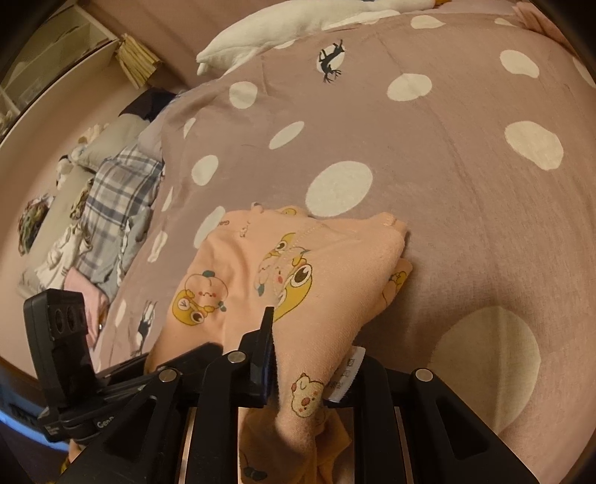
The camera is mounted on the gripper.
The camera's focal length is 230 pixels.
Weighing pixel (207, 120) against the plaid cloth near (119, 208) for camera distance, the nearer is pixel (207, 120).
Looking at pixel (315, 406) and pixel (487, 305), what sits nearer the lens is pixel (315, 406).
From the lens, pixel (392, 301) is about 119 mm away.
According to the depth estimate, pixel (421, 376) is 65 mm from the camera.
